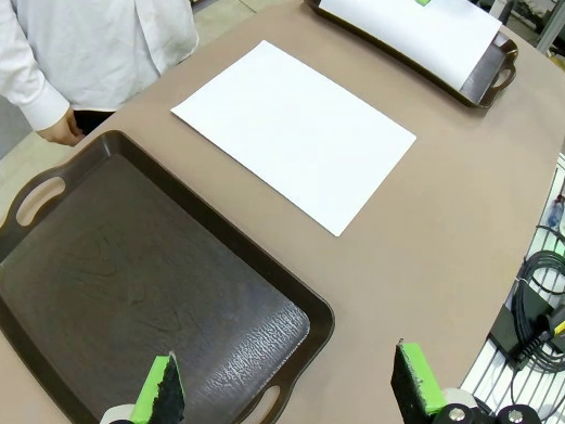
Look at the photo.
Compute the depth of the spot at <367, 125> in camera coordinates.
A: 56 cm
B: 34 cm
A

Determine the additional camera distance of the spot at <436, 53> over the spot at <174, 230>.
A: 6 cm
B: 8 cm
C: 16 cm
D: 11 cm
C

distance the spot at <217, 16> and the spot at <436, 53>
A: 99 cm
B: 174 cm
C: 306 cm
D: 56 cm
B

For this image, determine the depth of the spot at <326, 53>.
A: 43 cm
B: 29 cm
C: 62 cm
C

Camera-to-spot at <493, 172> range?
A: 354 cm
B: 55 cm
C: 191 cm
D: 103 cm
B

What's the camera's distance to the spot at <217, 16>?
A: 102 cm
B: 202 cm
B

